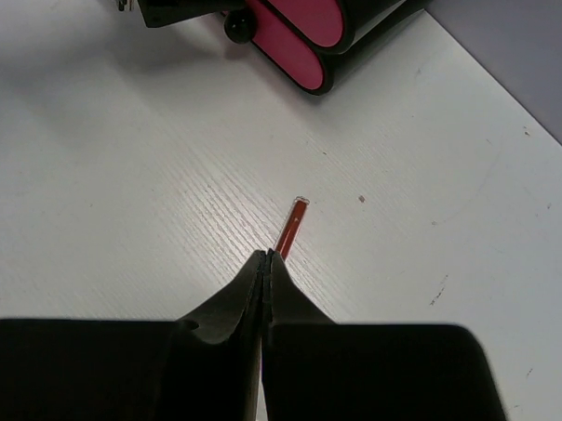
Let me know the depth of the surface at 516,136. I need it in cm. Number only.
38.4

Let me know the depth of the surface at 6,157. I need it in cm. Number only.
30.6

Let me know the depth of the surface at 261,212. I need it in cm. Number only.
32.4

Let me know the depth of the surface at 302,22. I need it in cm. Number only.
28.7

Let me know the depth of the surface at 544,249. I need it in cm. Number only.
35.4

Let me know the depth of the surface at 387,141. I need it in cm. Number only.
36.1

